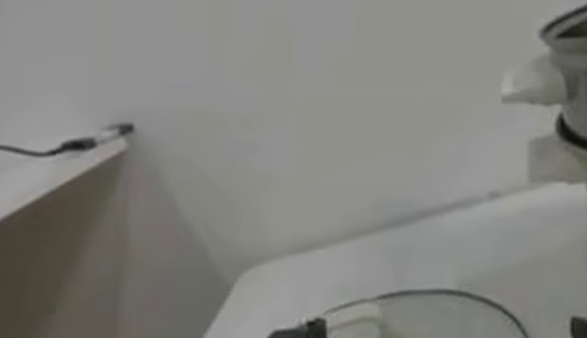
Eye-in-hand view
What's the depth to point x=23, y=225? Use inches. 33.9 inches
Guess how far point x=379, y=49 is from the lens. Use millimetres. 723 millimetres
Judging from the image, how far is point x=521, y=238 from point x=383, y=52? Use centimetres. 27.1 centimetres
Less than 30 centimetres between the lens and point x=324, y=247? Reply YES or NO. NO
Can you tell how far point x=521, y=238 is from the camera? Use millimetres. 609 millimetres
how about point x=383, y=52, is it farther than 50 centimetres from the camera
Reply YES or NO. YES
